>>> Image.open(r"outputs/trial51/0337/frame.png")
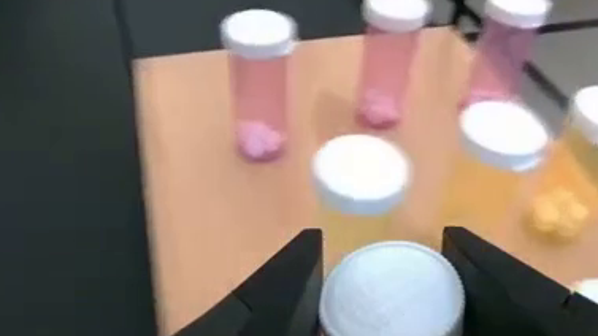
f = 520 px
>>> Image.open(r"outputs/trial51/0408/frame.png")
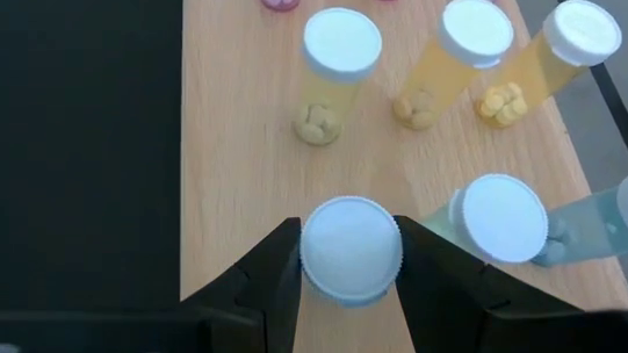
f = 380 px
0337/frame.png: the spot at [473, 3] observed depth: 232.1 cm.
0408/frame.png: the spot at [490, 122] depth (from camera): 19.2 cm.
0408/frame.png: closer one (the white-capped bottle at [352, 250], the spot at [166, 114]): The white-capped bottle at [352, 250].
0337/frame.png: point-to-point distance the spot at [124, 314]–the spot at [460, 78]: 21.0 cm.
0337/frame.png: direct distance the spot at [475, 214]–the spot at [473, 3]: 240.3 cm.
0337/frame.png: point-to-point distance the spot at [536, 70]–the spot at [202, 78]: 197.3 cm.
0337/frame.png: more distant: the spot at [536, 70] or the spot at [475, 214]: The spot at [536, 70].
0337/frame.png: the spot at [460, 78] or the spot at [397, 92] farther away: The spot at [460, 78].
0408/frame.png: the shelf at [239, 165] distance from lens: 16.8 cm.
